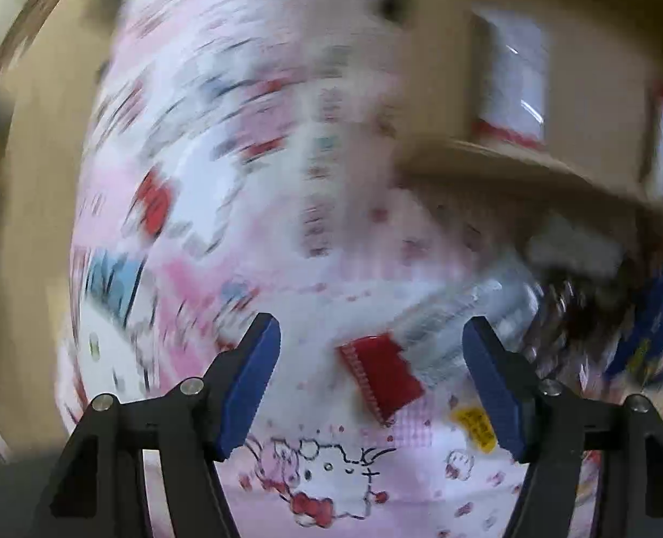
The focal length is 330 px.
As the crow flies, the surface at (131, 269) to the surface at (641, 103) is 0.351 meters.
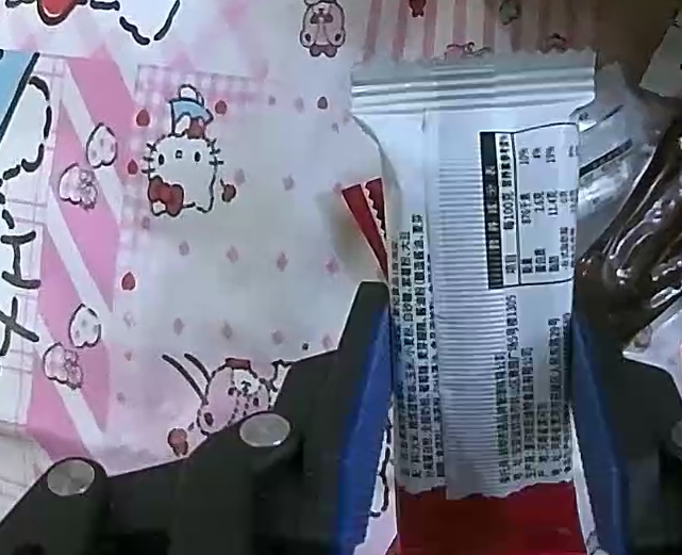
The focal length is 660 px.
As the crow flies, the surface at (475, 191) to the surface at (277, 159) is 0.100 meters.
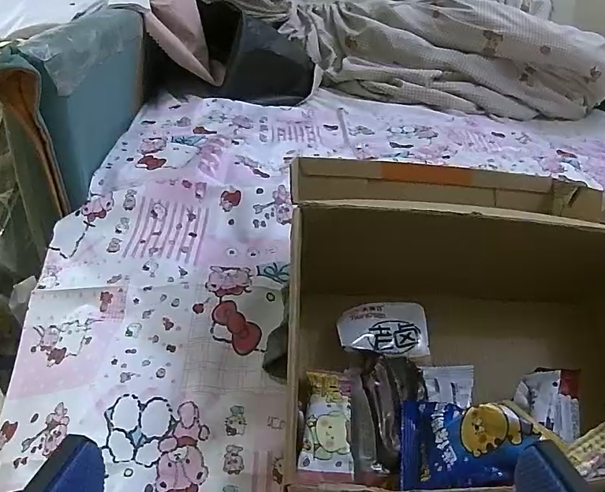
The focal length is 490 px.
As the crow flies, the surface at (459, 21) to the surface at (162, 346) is 0.961 meters.
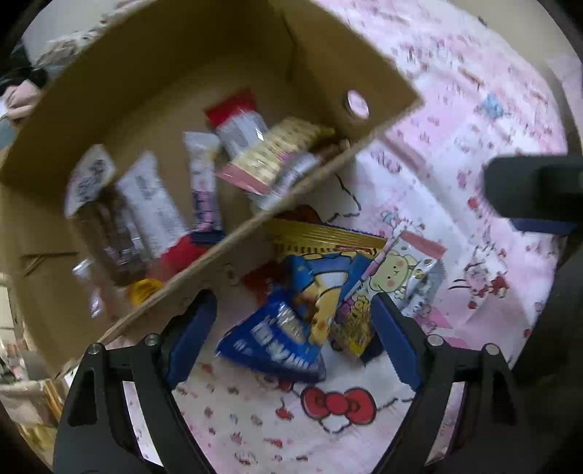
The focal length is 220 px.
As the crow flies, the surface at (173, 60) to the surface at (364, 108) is 0.188 meters.
